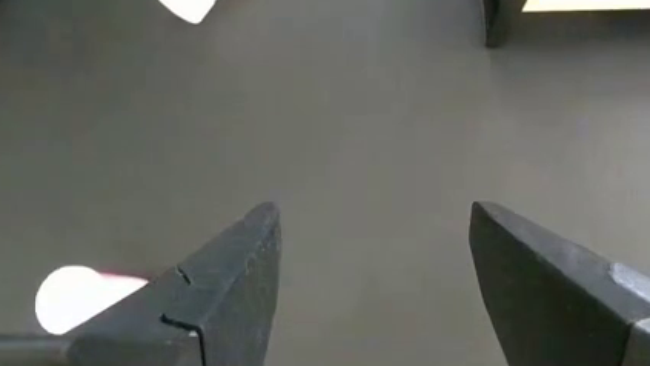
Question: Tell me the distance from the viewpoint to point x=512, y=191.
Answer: 25.7 centimeters

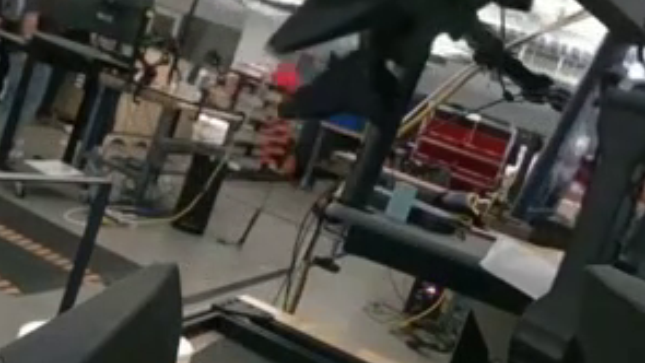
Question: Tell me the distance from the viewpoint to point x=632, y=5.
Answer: 60.4 centimeters

